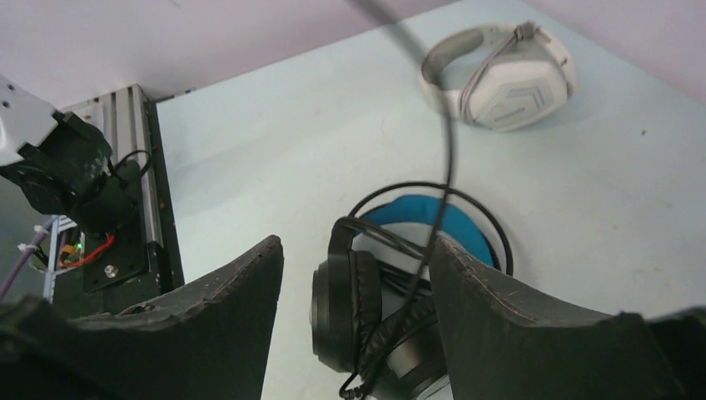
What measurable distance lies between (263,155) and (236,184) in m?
0.058

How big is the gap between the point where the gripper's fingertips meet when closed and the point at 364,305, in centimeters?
13.4

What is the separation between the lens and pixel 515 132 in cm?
48.4

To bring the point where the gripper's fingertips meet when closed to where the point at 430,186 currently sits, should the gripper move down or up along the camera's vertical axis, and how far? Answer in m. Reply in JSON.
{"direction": "up", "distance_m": 0.036}

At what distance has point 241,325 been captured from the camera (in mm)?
96

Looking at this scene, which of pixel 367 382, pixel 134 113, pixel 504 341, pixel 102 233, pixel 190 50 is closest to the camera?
pixel 504 341

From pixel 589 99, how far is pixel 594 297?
0.306m

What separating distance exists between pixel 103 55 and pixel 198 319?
2.332 ft

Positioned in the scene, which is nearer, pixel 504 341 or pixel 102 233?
pixel 504 341

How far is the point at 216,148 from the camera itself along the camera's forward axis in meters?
0.527

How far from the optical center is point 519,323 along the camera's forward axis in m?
0.064

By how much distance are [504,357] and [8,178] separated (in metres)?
0.457

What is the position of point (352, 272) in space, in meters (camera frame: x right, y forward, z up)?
(-0.003, 0.285, -0.057)

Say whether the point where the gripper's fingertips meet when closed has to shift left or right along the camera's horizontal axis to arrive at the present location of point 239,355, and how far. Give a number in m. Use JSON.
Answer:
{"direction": "left", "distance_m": 0.030}

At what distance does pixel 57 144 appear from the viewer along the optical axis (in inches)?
13.64

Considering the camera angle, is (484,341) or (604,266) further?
(604,266)

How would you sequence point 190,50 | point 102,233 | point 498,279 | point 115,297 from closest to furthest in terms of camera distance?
point 498,279 < point 115,297 < point 102,233 < point 190,50

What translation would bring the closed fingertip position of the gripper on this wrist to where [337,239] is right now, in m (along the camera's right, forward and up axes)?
(-0.017, 0.198, -0.020)

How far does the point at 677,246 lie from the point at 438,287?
0.389 meters

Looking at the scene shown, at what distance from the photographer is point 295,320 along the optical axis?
364mm

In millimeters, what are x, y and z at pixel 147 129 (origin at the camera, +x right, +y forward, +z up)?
(-346, 592, 118)

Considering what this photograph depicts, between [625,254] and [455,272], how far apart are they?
36.5 centimetres

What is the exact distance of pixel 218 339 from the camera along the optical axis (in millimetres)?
81

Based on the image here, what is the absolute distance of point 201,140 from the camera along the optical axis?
1.779 ft

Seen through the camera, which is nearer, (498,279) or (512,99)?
(498,279)

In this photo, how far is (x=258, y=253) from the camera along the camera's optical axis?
0.392ft

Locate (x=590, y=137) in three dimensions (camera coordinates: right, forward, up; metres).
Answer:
(0.308, 0.466, 0.082)
